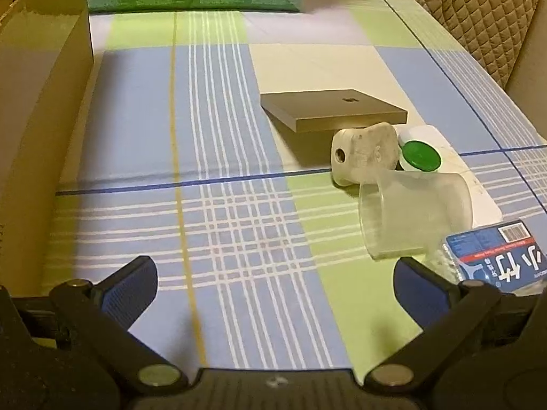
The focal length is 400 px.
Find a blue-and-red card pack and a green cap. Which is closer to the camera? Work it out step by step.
Blue-and-red card pack: at (500, 255), depth ≈ 21.6 cm
Green cap: at (417, 154), depth ≈ 27.1 cm
Depths: 21.6 < 27.1
Answer: blue-and-red card pack
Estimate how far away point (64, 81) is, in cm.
25.0
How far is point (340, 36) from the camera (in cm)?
43.4
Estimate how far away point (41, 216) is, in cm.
20.6
